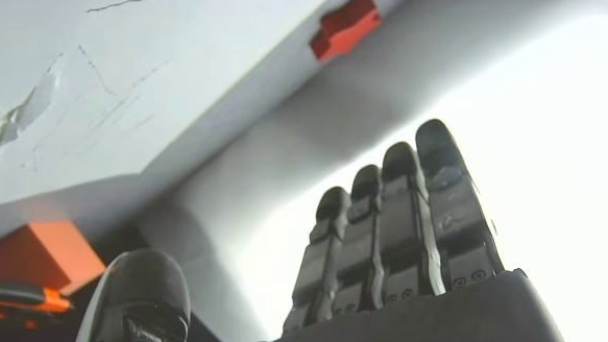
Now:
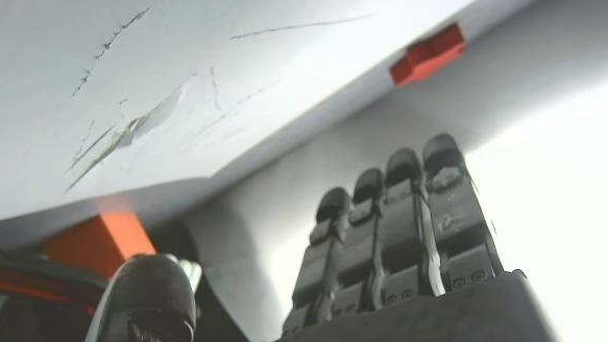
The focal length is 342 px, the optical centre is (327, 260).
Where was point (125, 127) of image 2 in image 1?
[4, 119]
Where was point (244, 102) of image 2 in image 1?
[140, 85]
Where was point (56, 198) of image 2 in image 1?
out of view
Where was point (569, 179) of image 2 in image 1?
[506, 140]
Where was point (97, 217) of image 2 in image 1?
[25, 227]
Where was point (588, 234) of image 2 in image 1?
[531, 192]
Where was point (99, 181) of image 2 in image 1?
[3, 184]
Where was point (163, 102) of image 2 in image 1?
[37, 88]
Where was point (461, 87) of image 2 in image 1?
[391, 58]
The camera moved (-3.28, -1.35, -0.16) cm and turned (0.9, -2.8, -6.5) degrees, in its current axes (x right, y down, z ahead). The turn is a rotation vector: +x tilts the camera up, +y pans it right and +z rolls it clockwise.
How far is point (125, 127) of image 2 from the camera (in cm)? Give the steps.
Same point in image 1: (4, 119)
Lens distortion: too large to triangulate
Estimated depth ≈ 14.7 cm
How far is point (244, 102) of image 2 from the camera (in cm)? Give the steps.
Same point in image 1: (140, 85)
Lens distortion: small
With the camera's turn undone = (140, 85) rotated by (-0.9, 2.8, 6.5) degrees = (182, 77)
Shift in x = 182 - 244 = -62 px
Pixels from centre = 182 - 327 = -145 px
Depth = (focal length * move right - pixels from centre * move ahead) / shift = (342 * (-3.28) - (-145) * (-0.16)) / (-62) = (-1121.76 - 23.2) / (-62) = -1144.96 / (-62) = 18.5 cm
